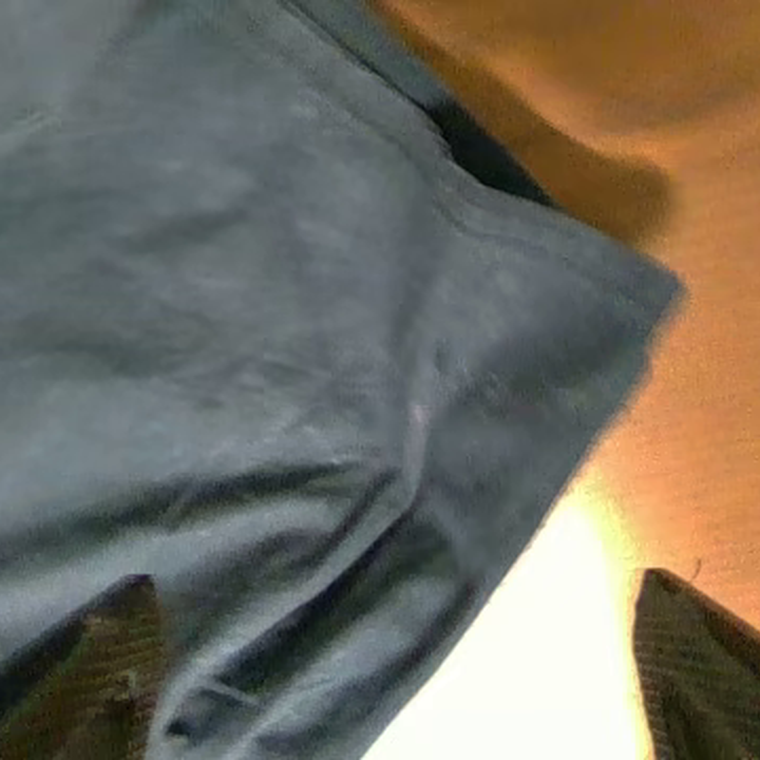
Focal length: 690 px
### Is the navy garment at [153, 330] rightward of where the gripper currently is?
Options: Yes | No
No

